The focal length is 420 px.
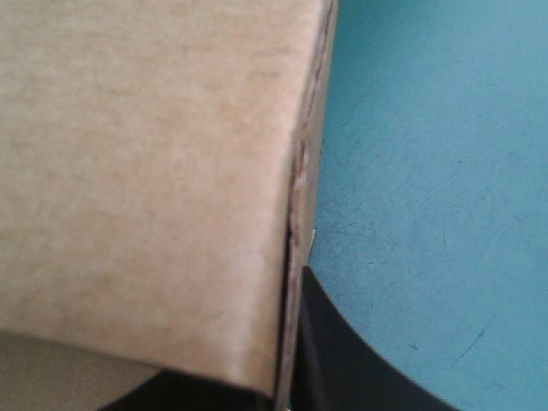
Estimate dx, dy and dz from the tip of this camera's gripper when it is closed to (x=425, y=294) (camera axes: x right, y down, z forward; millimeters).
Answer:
(87, 31, 124)

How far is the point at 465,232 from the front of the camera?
25.8 cm

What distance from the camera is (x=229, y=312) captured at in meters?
0.085

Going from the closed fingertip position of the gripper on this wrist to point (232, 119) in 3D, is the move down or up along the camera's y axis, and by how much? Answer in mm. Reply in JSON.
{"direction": "up", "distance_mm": 49}

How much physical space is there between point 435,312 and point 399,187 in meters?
0.077

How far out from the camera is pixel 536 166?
27.1 centimetres

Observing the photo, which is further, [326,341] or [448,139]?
[448,139]

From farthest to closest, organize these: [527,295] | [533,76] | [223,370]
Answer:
1. [533,76]
2. [527,295]
3. [223,370]

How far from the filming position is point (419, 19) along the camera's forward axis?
0.323 meters

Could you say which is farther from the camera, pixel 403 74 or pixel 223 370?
pixel 403 74

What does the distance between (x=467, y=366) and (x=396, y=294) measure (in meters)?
0.051

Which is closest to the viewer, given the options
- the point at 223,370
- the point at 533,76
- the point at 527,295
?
the point at 223,370

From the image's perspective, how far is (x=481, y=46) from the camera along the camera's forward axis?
0.310 m

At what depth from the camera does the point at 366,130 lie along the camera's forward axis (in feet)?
0.951

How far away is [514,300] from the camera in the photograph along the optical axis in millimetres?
241

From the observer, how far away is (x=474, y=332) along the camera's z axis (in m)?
0.236

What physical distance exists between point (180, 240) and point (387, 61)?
262 mm

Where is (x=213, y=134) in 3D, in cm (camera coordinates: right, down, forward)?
(-1.5, -1.3, 10.7)

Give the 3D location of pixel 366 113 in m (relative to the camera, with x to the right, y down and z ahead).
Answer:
(0.065, -0.050, 0.295)

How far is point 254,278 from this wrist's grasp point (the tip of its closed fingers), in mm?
35

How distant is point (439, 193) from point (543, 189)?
0.063 metres

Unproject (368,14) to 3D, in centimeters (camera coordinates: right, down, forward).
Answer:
(7.4, -13.3, 32.9)

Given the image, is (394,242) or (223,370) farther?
(394,242)

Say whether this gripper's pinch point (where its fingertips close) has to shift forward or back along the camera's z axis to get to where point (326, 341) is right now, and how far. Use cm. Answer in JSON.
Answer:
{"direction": "back", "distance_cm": 4.1}

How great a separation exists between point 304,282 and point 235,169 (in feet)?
0.108

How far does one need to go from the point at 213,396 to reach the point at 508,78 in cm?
31.0

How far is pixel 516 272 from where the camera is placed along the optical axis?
0.247m
